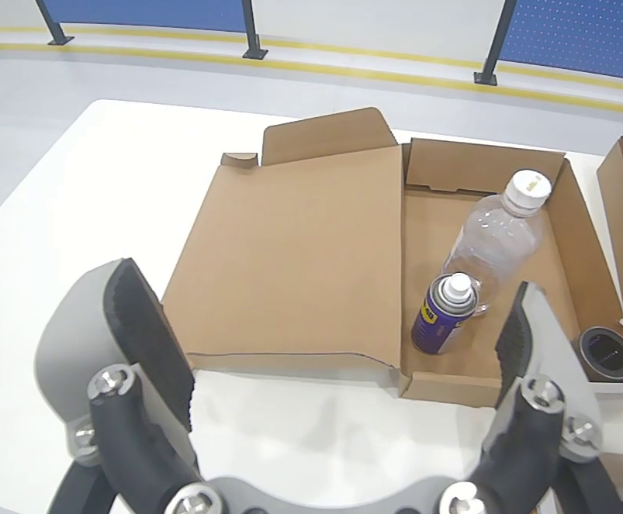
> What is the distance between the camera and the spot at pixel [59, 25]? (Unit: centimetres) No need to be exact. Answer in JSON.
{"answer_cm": 266}
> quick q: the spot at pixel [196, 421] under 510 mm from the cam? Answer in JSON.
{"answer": true}
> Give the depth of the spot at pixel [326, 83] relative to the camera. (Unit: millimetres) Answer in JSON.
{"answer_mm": 2240}
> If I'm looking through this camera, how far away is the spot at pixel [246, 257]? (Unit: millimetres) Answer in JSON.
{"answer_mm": 449}
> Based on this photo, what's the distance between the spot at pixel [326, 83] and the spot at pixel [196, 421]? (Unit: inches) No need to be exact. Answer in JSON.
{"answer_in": 88}
